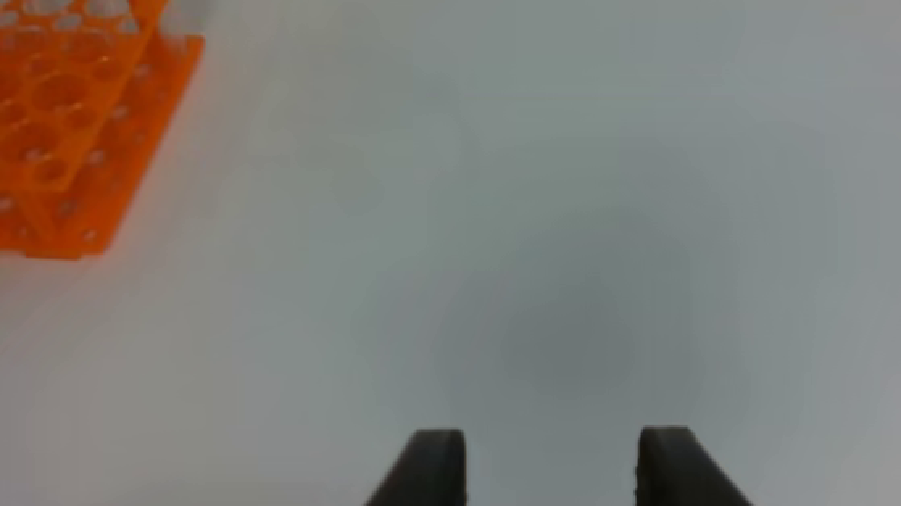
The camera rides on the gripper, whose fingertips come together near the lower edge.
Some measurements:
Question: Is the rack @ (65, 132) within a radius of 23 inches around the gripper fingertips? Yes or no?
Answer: Yes

